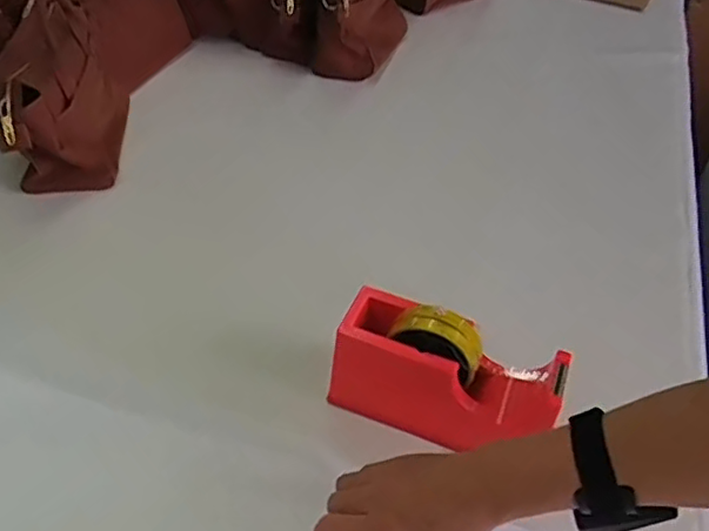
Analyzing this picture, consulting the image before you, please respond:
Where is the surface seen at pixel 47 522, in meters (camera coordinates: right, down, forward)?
(-0.282, 0.236, 0.608)

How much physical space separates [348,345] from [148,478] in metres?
0.24

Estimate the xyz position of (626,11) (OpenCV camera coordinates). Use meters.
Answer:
(0.658, -0.616, 1.609)

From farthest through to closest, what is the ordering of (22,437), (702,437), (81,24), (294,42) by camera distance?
(294,42) > (81,24) > (22,437) > (702,437)

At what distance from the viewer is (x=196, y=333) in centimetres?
68.1

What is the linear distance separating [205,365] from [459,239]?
732mm

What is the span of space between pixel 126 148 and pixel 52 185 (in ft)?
0.45

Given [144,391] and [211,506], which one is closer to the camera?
[211,506]

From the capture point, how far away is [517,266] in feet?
4.05

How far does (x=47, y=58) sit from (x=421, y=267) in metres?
0.81

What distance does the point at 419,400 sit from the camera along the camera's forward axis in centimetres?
59.3

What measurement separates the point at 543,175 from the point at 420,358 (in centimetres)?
67.1

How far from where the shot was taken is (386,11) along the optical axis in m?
1.29

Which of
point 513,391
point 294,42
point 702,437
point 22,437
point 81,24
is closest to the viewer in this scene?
point 702,437

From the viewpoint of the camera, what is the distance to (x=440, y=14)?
5.115 feet

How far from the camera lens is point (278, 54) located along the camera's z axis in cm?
123.4

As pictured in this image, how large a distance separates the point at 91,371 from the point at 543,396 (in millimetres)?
437

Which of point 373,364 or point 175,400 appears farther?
point 175,400

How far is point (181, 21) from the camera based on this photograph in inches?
49.07

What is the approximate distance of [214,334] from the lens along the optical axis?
679mm

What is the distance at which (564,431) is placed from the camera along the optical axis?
45.4cm

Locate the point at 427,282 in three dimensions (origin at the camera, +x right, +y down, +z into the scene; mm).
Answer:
(153, 36, 1388)

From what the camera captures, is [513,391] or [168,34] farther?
[168,34]
